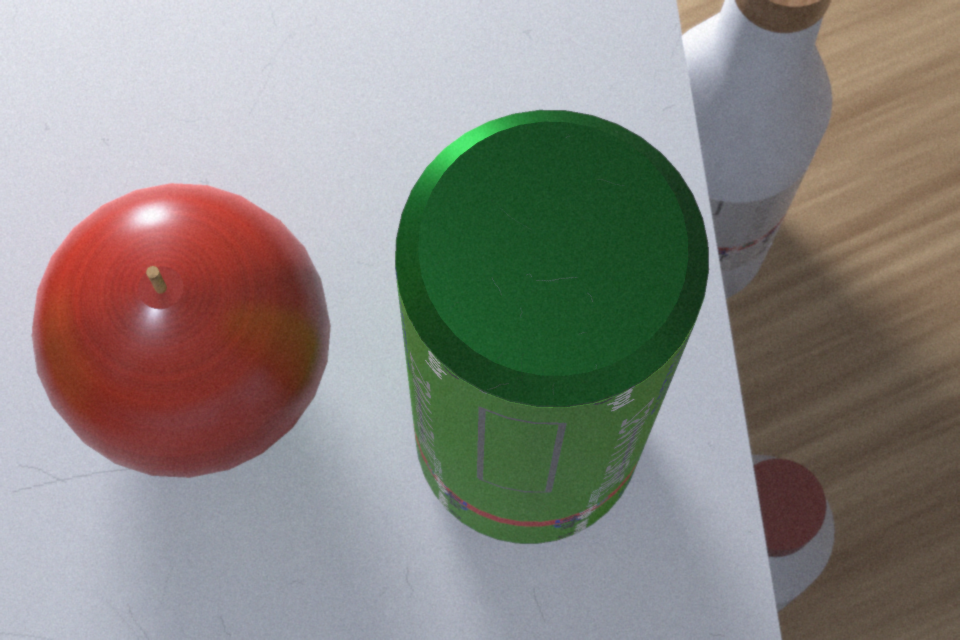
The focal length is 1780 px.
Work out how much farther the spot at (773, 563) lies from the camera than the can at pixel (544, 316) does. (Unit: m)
Approximately 0.293 m.

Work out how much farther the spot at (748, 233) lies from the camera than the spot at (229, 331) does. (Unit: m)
Approximately 0.278 m.

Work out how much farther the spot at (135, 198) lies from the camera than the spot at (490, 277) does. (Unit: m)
Approximately 0.092 m.

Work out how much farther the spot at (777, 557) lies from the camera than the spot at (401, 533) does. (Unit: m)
Approximately 0.166 m.

